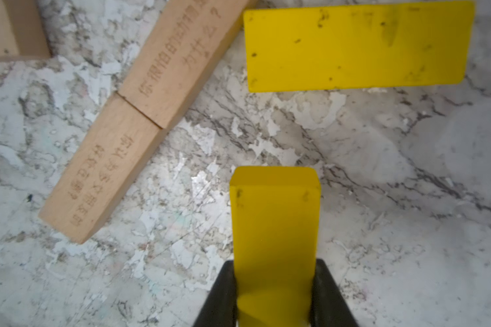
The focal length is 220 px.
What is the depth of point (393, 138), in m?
0.114
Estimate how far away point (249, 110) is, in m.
0.111
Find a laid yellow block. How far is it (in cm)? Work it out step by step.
Pixel: (357, 45)
Opposite edges: (246, 51), (469, 41)
Size in the image = √((469 - 246)² + (51 - 41)²) = 223 px
True size ≈ 9.1 cm
Depth = focal length · true size / size in the image = 220 · 9.1 / 223 = 9.0 cm
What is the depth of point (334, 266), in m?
0.132
